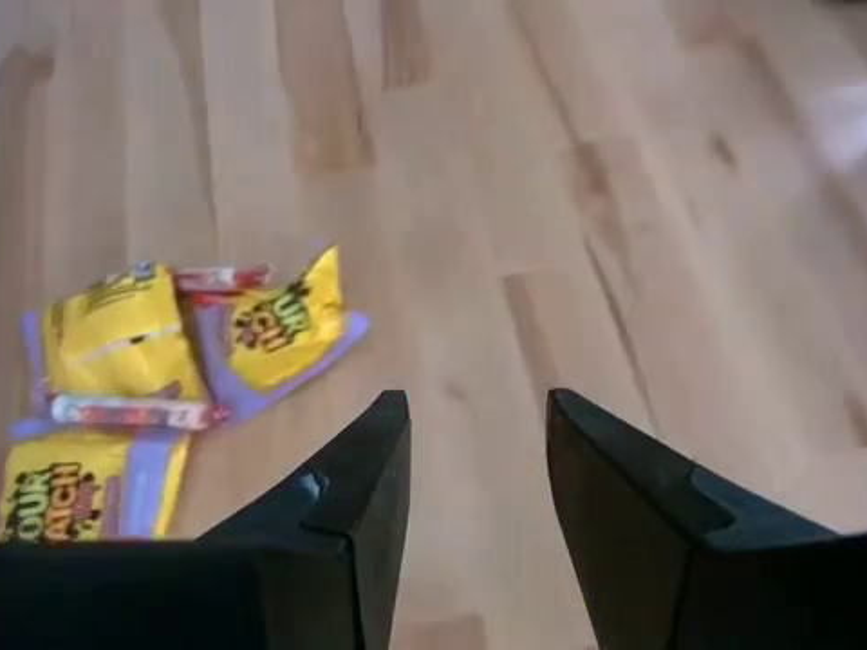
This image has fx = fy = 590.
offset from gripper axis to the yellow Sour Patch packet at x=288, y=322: left: 7.1 centimetres, down: 3.0 centimetres
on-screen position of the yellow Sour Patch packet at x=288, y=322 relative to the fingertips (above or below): above
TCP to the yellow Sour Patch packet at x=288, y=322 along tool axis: 13.4 centimetres
